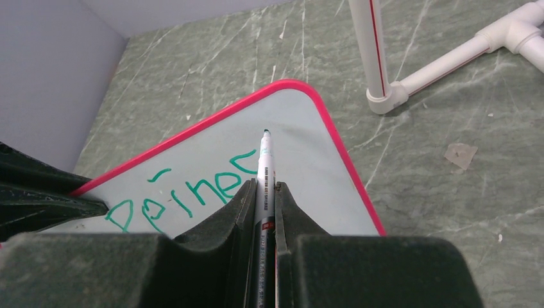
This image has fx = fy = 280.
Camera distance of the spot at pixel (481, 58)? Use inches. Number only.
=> 15.0
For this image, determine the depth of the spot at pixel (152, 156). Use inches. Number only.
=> 8.7
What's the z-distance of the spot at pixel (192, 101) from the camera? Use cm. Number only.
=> 59.0
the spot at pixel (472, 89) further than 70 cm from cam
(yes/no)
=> No
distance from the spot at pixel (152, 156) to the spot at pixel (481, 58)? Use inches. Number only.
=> 17.2
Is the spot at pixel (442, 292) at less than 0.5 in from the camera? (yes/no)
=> No
